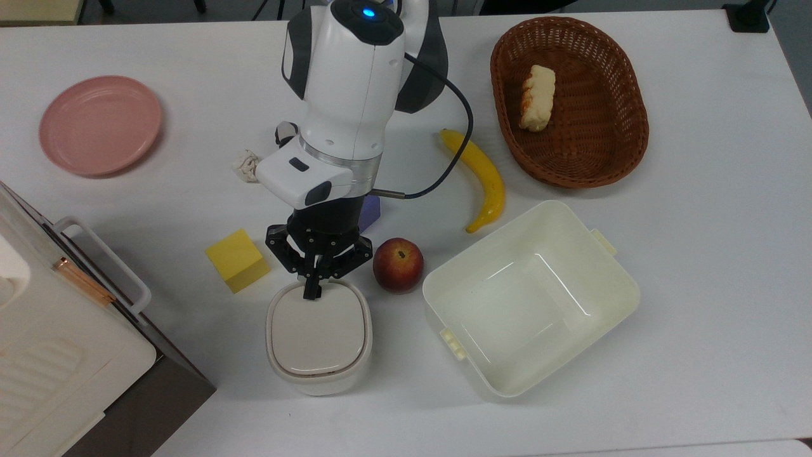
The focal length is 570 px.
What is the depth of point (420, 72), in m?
0.61
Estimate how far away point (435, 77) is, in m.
0.61
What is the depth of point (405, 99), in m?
0.63
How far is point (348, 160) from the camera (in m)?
0.55
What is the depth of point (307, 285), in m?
0.69
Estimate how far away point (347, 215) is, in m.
0.61
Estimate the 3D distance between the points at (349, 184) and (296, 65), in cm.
12.8
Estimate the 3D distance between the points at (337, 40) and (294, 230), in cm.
23.3
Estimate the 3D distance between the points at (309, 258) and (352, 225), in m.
0.07
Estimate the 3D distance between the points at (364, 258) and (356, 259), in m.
0.009
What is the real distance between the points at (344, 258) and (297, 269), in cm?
5.9
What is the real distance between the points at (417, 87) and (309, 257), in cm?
23.0
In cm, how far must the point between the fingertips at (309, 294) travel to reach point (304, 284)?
2.5
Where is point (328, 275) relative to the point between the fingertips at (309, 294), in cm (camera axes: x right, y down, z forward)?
2.8, -2.6, -2.6
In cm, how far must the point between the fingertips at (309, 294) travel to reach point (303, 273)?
4.9
